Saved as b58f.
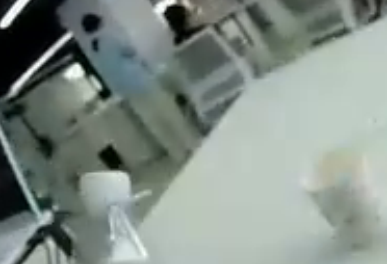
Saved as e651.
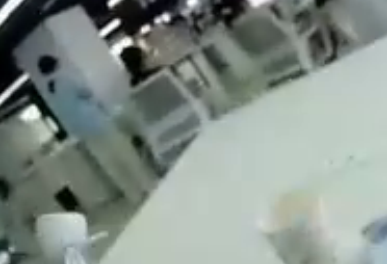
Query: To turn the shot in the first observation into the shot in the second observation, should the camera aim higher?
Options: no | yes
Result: yes
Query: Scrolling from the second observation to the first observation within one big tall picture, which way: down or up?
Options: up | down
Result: down
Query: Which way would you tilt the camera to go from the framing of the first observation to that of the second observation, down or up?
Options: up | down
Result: up
